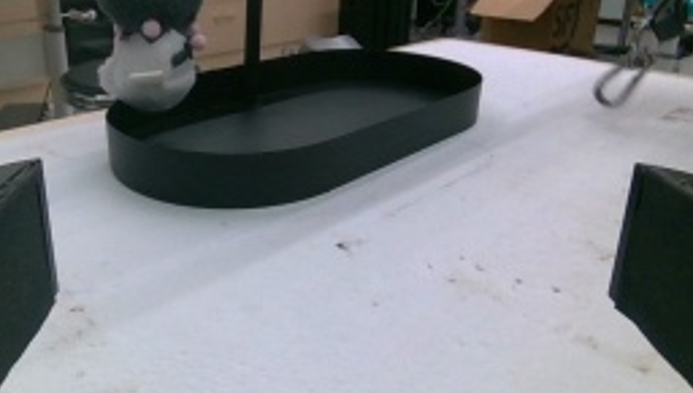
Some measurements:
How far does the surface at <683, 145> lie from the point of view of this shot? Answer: 42.2 centimetres or so.
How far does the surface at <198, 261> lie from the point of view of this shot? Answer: 24.9 centimetres or so.
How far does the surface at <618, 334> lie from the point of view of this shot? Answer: 22.7 centimetres or so.
